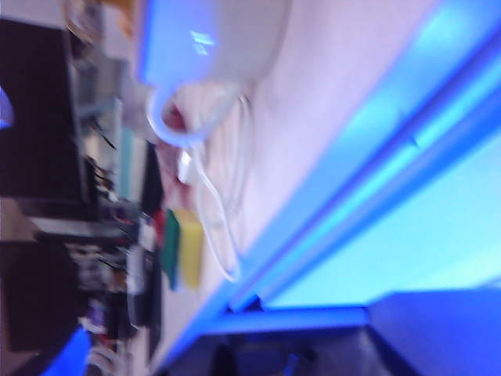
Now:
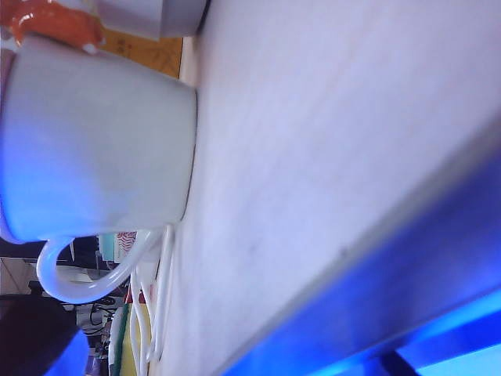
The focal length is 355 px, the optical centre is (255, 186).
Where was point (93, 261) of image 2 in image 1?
[97, 215]
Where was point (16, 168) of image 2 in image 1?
out of view
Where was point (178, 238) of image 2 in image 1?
[261, 93]
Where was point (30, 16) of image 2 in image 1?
out of view
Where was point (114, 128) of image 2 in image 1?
out of view
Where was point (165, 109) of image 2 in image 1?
out of view
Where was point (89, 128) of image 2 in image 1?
out of view
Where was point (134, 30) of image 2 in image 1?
out of view
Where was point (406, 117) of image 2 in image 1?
out of view
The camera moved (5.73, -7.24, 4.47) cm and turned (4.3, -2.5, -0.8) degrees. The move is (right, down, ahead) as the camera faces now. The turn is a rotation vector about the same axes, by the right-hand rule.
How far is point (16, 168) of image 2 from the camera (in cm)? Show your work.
Match in image 1: out of view, so can't triangulate
Depth ≈ 13.5 cm
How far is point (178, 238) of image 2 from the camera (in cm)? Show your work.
Match in image 1: (261, 93)
Lens distortion: small
With the camera's turn undone = (261, 93) rotated by (-4.3, 2.5, 0.8) degrees = (277, 121)
Shift in y = 121 − 238 = -117 px
Pixels from centre = 121 − 186 = -65 px
Depth = (focal length × move down − pixels from centre × move ahead) ÷ shift = (355 × (-7.24) − (-65) × 4.47) ÷ (-117) = (-2570.2 − (-290.55)) ÷ (-117) = -2279.65 ÷ (-117) = 19.5 cm
